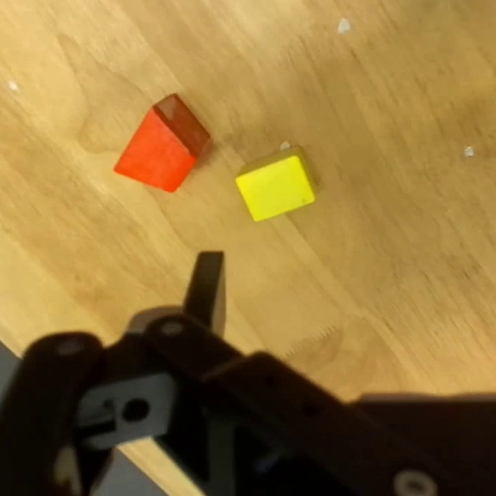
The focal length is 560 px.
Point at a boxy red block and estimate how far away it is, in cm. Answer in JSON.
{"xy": [168, 145], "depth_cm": 27.4}
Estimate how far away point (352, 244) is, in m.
0.335
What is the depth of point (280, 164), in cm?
28.1
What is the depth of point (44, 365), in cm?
10.0
